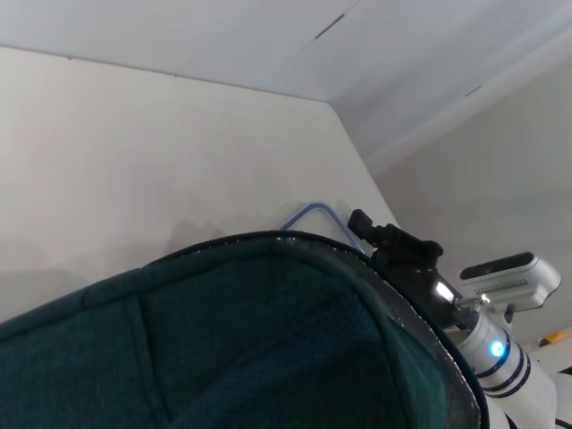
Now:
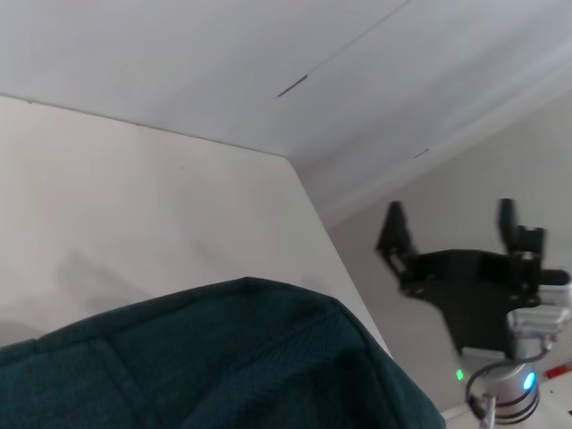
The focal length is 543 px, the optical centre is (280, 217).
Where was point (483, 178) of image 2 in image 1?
[540, 114]
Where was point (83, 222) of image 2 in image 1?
[127, 173]
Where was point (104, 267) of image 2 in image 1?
[149, 216]
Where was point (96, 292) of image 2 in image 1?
[143, 239]
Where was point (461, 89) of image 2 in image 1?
[513, 19]
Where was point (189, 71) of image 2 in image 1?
[221, 18]
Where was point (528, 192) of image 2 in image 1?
out of view
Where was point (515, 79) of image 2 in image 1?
out of view
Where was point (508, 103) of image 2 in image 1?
[566, 32]
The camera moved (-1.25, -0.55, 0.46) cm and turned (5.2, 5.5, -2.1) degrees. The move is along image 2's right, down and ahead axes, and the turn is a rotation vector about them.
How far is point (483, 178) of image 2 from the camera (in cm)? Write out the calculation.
In image 1: (540, 114)
Lens distortion: small
Corrected for the turn = (540, 114) rotated by (-5.2, -5.5, 2.1) degrees = (478, 176)
Parallax in x = 478 − 483 = -5 px, too small to triangulate
Depth by eye ≈ 146.1 cm
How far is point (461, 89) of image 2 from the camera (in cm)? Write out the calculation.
In image 1: (513, 19)
Lens distortion: small
Corrected for the turn = (513, 19) rotated by (-5.2, -5.5, 2.1) degrees = (454, 86)
Parallax in x = 454 − 461 = -7 px, too small to triangulate
Depth by eye ≈ 95.4 cm
